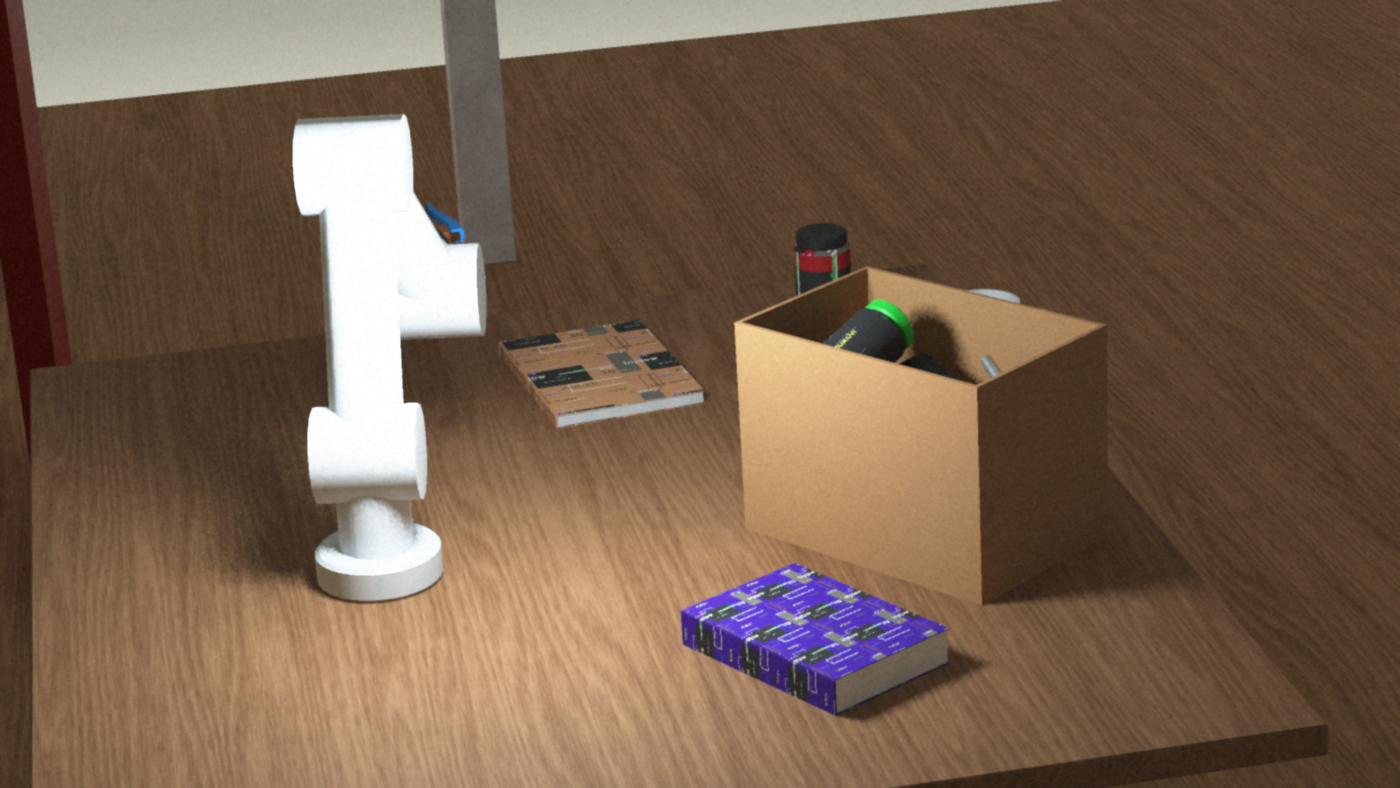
Find the real distance, not the image one, between the book at (815, 638) and pixel (1376, 59). A rough figure will do. Answer: 478cm
How far apart are pixel (1370, 407) and pixel (535, 294) in real space, point to point? A rough figure will do. Answer: 165cm
Can you tell me whether the book at (815, 638) or pixel (1185, 406) is closer to the camera? Answer: the book at (815, 638)
Please report the distance between the lens and pixel (535, 294). A rough figure will do. Answer: 605cm
Is pixel (1370, 407) in front of pixel (824, 498), as seen from the camera? Answer yes or no. Answer: no
